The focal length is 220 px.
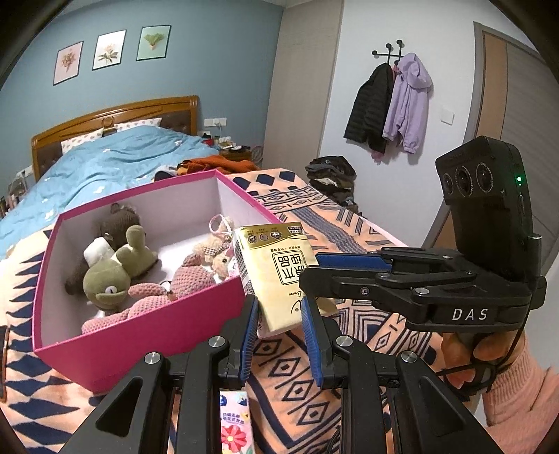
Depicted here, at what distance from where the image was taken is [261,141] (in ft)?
7.80

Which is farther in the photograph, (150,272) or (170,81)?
(170,81)

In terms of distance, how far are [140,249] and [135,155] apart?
4.473 ft

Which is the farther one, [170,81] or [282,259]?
[170,81]

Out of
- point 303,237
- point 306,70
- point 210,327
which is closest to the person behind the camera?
point 303,237

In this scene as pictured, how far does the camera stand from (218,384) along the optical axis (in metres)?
0.06

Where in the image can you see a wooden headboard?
[115,117]

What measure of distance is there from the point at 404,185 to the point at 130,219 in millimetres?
1537

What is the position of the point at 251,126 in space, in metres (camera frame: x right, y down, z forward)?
(-0.339, -1.373, 2.187)

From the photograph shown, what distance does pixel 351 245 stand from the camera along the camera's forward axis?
1.358 feet

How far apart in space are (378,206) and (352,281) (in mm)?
1604

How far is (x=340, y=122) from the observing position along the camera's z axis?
59.85 inches

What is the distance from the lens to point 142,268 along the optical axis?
0.824 ft

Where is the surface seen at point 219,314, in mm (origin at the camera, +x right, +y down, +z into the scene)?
(-56, 62, 186)

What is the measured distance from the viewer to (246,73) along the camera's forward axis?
172.0cm

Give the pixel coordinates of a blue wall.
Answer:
[210, 63]

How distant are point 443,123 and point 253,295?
150.6 cm

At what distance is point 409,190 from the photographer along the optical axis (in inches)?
49.73

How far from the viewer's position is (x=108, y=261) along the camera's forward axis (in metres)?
0.21
